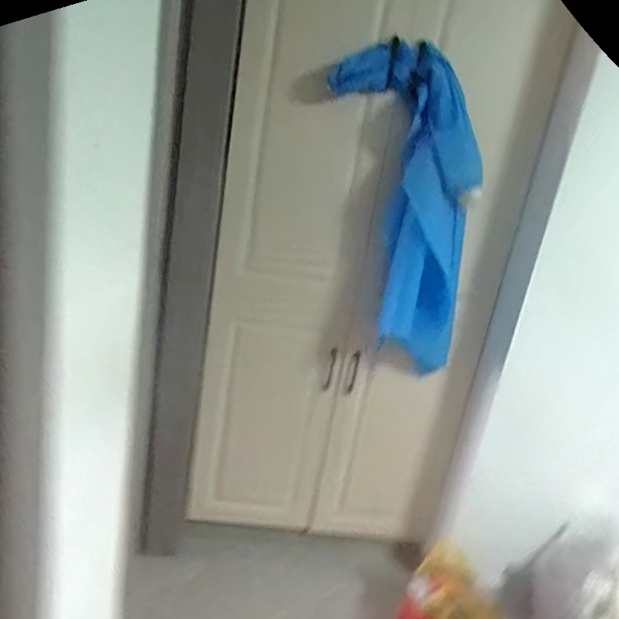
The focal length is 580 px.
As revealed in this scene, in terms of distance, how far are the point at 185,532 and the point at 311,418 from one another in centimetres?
52.9

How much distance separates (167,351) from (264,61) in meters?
0.809

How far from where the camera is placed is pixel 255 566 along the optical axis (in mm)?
1763

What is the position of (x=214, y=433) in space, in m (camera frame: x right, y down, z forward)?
(-0.287, 0.374, 1.740)

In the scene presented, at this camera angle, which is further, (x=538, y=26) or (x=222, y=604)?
(x=222, y=604)

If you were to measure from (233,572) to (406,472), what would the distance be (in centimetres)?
59.8

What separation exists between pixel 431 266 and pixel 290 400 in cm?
57.5

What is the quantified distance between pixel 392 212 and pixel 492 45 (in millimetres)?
507

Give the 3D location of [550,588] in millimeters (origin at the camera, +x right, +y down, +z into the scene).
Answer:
(489, 566, 1173)

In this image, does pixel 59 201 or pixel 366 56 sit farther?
pixel 366 56

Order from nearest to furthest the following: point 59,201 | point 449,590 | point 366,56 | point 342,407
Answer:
point 59,201 < point 366,56 < point 449,590 < point 342,407

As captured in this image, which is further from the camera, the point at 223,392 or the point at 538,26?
the point at 223,392

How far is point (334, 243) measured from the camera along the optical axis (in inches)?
63.06

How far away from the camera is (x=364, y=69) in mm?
1389

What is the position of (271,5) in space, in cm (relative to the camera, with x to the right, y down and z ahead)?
(-9.2, -74.0, 140.5)

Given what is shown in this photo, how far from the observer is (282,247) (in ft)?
5.089

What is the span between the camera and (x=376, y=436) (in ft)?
5.770

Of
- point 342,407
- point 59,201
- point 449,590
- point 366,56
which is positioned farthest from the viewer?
point 342,407

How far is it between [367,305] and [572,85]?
29.82 inches

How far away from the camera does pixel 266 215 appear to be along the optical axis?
1.504 m

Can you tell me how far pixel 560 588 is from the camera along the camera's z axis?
45.88 inches

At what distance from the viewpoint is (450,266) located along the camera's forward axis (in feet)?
5.023

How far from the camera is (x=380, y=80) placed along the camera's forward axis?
142.2 cm
